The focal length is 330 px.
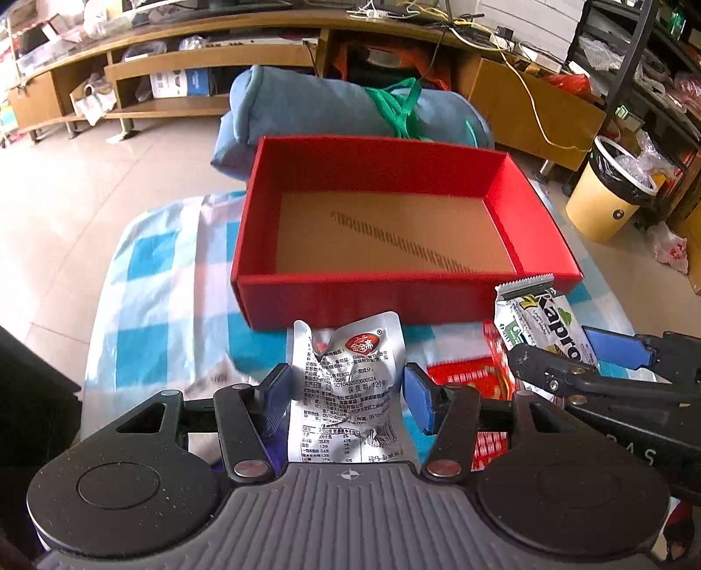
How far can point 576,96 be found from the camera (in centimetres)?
61.4

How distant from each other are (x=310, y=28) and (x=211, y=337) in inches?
33.42

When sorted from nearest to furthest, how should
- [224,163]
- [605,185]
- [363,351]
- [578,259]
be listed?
[363,351], [224,163], [578,259], [605,185]

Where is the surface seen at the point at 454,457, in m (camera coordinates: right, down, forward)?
(0.023, 0.036, 0.063)

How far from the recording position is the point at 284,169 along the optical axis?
0.33 meters

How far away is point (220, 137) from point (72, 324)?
1.681 ft

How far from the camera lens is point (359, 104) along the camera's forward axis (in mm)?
365

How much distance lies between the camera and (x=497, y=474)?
5.4 centimetres

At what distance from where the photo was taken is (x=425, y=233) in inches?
13.12

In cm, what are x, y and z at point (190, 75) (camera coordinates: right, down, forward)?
(-48.9, -67.4, 74.7)

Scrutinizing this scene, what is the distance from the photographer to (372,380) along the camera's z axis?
0.461ft

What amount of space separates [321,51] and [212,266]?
711mm

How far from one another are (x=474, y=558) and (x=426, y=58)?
992 mm

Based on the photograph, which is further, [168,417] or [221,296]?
[221,296]

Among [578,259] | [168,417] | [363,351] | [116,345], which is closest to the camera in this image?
[168,417]

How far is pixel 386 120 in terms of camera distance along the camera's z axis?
0.38 meters

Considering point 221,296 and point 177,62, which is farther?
point 177,62

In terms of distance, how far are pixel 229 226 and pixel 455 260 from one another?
233 mm

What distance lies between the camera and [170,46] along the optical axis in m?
0.64

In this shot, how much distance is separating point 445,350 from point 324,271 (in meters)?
0.13

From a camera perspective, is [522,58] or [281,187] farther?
[522,58]

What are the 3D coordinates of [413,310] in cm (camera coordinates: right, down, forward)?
(4.9, 1.2, 25.0)

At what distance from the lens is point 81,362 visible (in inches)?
18.07
